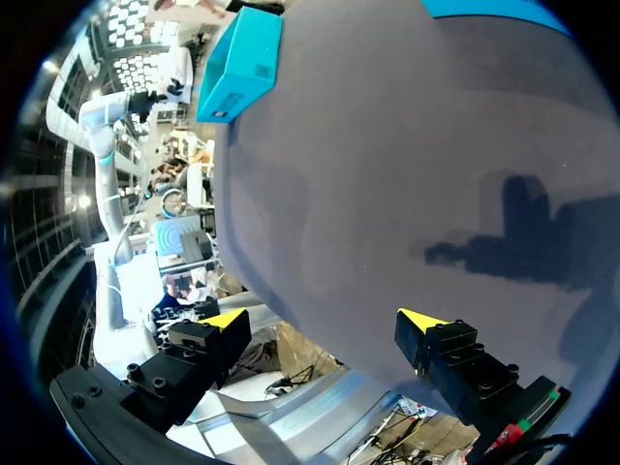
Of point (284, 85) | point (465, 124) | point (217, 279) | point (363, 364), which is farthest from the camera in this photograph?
point (217, 279)

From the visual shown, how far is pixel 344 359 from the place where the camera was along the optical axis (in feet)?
1.260

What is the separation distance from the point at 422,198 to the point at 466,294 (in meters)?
0.133

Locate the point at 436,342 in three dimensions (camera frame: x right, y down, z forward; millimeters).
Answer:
(45, 41, 64)

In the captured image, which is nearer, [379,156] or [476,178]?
[476,178]

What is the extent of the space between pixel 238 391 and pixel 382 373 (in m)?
3.117

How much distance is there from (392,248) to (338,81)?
29.4 centimetres

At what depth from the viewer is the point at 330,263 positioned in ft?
1.198

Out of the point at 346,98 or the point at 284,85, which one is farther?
the point at 284,85

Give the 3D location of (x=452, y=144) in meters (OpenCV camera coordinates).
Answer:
(0.151, -0.109, 0.185)

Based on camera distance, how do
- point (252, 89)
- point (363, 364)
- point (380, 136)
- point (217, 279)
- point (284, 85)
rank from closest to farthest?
point (380, 136), point (363, 364), point (284, 85), point (252, 89), point (217, 279)

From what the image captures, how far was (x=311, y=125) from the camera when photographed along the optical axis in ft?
1.119

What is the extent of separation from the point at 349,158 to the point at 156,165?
7.198m

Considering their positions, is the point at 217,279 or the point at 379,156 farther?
the point at 217,279

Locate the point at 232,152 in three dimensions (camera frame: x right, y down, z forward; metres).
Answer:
(-0.335, -0.313, 0.644)

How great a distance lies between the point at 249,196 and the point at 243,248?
19.5 centimetres

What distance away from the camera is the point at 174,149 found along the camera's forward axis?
14.741ft

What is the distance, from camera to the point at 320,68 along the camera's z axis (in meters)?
0.296

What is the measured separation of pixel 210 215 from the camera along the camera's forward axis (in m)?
3.475

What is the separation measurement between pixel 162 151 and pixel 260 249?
722.0 centimetres

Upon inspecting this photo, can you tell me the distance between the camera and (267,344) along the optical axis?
2.651m

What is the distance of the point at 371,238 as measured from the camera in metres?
0.294

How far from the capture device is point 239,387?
2.302 m
